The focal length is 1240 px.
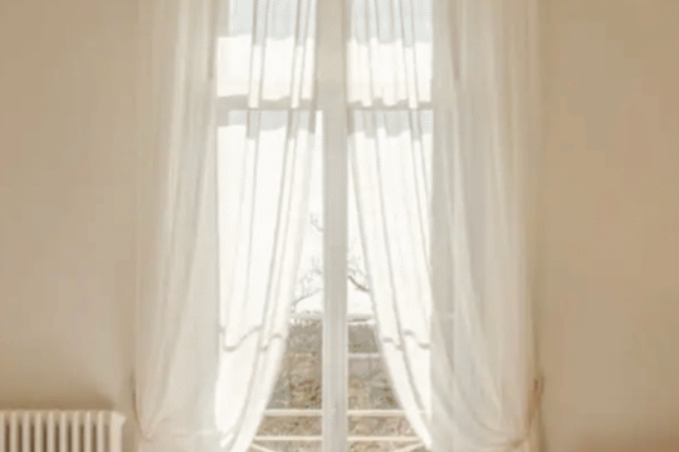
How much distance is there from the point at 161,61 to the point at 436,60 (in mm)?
1355

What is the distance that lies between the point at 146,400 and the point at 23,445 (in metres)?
0.64

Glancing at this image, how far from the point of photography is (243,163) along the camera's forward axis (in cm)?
619

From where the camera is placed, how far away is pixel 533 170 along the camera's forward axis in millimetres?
6186

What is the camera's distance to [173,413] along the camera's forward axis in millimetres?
6042

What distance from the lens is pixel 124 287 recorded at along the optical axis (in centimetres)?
625

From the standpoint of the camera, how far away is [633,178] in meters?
6.28

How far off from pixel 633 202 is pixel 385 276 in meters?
1.32

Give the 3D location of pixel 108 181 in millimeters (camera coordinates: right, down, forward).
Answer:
(-1166, -221, 6300)

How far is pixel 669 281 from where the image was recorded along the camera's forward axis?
6241mm

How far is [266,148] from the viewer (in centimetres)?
619

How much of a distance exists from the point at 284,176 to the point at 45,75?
1327 mm

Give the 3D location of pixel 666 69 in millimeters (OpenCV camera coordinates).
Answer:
(1652, -786, 6336)

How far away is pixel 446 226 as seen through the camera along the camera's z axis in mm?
6153

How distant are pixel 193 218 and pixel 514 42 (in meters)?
1.81

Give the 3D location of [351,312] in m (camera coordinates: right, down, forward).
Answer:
(0.06, 0.44, 6.28)

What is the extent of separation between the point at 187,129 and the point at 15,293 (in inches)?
47.5

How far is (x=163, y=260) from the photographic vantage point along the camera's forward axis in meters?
6.12
